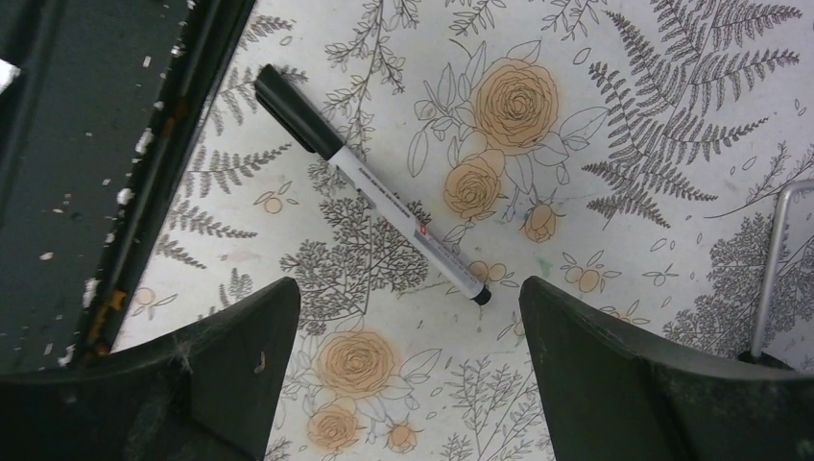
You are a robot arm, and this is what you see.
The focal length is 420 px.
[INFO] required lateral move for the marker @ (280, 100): left
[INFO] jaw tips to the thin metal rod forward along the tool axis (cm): 7.0
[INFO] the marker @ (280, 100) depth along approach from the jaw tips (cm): 6.4
